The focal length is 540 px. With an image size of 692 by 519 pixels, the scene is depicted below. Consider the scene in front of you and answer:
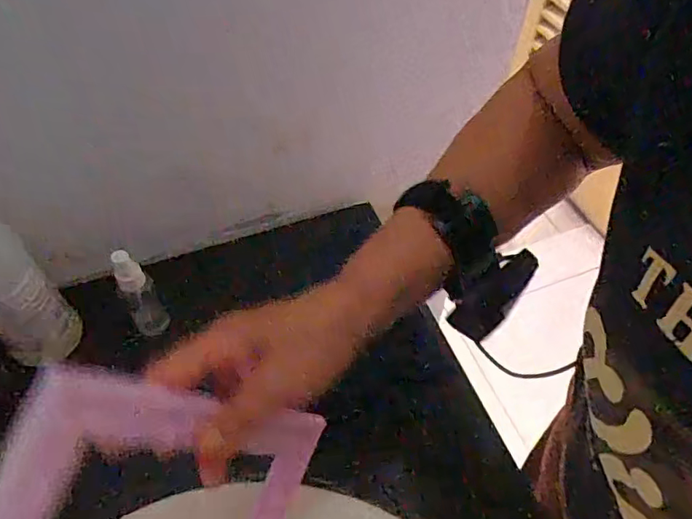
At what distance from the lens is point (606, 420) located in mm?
225

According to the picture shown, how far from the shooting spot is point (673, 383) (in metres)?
0.19

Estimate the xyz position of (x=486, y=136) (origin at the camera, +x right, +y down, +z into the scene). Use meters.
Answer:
(0.098, -0.086, 0.381)

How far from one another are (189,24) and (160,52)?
0.119 feet

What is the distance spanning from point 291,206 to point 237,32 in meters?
0.24

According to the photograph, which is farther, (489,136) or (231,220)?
(231,220)

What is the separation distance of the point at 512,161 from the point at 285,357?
0.21 metres

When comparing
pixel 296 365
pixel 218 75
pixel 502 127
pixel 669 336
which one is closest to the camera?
pixel 669 336

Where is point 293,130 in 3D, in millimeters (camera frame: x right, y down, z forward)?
(-53, -130, 549)

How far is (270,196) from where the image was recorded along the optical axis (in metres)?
0.60

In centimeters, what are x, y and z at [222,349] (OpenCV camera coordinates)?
(-7.1, 5.2, 31.3)

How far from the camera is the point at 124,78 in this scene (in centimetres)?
42.8

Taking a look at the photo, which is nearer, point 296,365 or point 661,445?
point 661,445

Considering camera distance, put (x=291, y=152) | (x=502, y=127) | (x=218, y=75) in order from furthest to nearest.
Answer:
(x=291, y=152), (x=218, y=75), (x=502, y=127)

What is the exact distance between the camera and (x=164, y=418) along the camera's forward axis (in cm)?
29.0

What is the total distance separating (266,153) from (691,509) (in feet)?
1.54

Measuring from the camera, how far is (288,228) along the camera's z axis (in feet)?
2.09

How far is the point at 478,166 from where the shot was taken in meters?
0.39

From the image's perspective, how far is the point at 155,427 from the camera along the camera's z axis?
289 millimetres

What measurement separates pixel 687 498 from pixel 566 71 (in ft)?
0.83

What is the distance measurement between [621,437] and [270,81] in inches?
15.45

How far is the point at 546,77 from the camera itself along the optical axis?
0.35 m

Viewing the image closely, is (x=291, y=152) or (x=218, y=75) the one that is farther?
(x=291, y=152)
